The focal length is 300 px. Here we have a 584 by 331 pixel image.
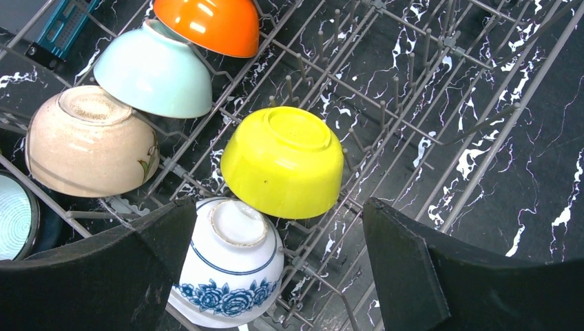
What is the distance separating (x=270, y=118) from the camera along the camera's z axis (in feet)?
0.803

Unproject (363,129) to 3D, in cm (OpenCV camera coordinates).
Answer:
(9.1, -5.0, 38.3)

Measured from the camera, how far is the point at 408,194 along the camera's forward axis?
14.37 inches

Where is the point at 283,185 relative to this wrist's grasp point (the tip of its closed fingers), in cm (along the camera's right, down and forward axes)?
(0.1, -0.5, 7.8)

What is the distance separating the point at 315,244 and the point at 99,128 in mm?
255

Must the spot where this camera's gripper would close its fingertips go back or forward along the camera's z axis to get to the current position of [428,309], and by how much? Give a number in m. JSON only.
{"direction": "back", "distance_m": 0.069}

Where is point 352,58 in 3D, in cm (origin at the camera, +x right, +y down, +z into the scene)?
(8.0, -14.7, 40.0)

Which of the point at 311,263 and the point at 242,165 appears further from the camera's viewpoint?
the point at 311,263

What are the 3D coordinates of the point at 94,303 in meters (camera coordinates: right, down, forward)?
(-0.049, 0.033, 0.073)

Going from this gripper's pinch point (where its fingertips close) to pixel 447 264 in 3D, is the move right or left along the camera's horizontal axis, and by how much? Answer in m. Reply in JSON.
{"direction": "right", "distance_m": 0.045}

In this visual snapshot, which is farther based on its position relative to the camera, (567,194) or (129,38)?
(567,194)

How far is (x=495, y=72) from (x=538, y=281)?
1.414ft

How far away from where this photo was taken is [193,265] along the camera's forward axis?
215 millimetres

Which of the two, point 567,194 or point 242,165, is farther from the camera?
point 567,194

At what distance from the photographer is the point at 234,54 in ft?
1.016

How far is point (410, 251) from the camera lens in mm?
91

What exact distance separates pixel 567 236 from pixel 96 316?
462 millimetres

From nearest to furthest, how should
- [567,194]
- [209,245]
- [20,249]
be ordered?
[209,245] → [20,249] → [567,194]

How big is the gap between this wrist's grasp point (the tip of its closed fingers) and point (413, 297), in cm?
7.7

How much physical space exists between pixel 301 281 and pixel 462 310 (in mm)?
307

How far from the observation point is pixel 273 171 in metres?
0.225

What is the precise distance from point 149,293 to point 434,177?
0.350 m

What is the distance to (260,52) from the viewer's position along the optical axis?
0.369 meters

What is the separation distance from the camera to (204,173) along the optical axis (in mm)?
385

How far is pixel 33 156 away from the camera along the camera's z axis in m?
0.252

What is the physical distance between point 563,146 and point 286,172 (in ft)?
1.201

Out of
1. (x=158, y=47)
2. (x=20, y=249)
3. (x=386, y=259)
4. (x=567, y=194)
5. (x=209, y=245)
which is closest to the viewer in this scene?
(x=386, y=259)
